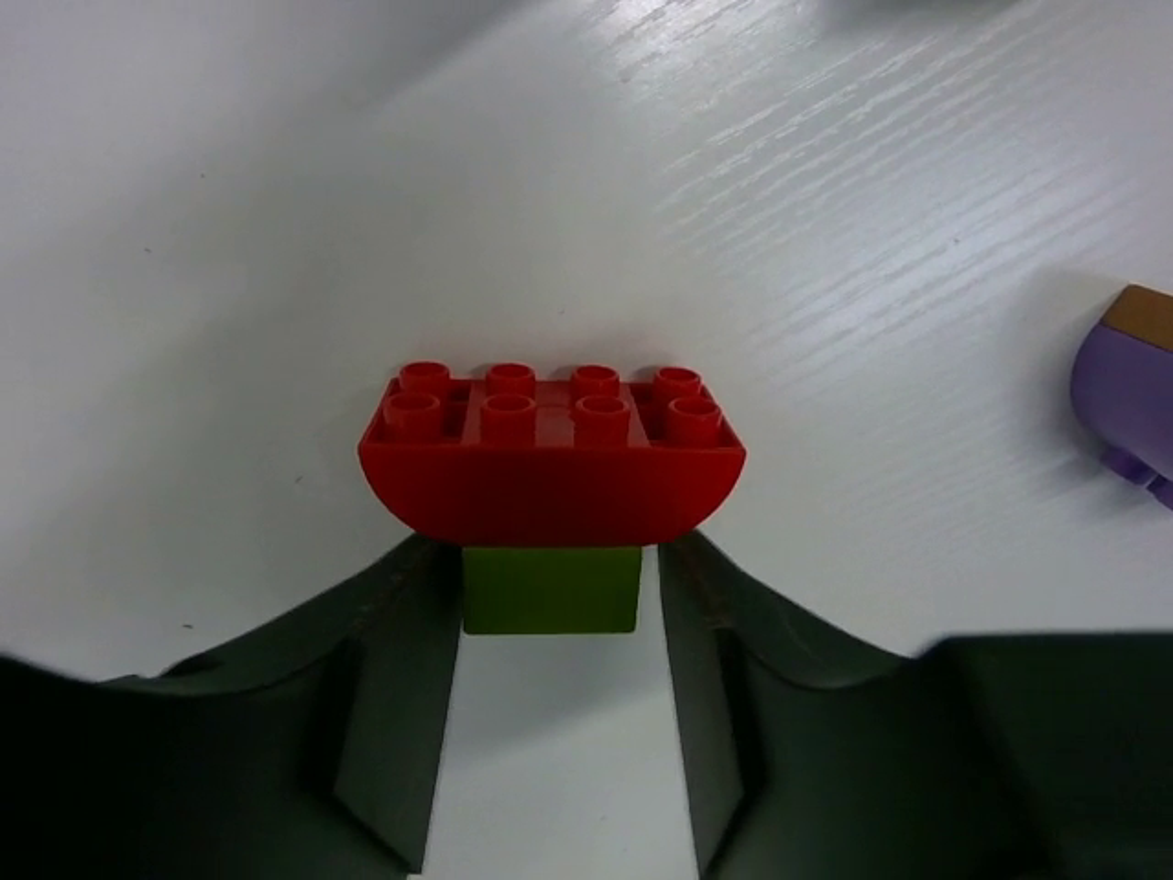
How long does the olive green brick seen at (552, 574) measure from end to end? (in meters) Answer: It comes to about 0.03 m.
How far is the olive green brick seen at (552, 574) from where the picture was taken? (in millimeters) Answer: Somewhere near 126 mm.
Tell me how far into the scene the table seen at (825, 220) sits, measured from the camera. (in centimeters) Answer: Close to 13 cm.
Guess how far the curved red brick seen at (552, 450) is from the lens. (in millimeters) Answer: 111 mm, roughly.
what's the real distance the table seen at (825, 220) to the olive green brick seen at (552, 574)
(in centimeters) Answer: Approximately 8 cm.
